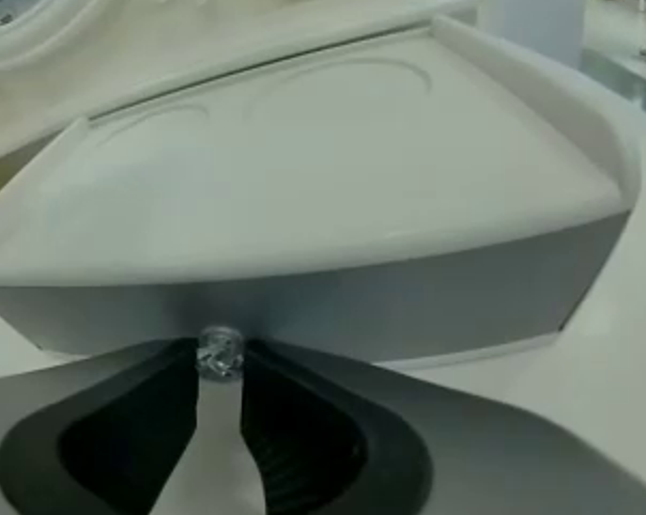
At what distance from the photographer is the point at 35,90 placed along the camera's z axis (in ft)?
0.764

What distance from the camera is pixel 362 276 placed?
3.32 inches

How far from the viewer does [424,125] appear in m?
0.104

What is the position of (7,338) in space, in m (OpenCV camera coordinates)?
(-0.205, 0.068, 0.154)

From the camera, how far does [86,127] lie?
16.9cm

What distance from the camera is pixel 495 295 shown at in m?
0.095

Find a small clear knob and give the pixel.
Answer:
(217,355)

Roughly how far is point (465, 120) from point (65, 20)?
343 mm

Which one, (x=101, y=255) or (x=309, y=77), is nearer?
(x=101, y=255)

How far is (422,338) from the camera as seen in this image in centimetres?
11.2

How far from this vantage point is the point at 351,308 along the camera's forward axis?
0.314ft

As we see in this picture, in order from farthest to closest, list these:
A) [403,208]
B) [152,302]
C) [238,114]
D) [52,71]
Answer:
[52,71]
[238,114]
[152,302]
[403,208]

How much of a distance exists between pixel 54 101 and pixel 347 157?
1.197 ft

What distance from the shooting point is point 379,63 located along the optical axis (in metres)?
0.143

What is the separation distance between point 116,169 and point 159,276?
0.078 metres

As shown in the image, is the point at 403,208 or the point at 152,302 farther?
the point at 152,302

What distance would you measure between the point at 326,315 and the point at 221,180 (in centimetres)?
5.9

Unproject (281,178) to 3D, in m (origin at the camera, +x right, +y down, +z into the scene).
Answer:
(-0.012, -0.024, 0.098)
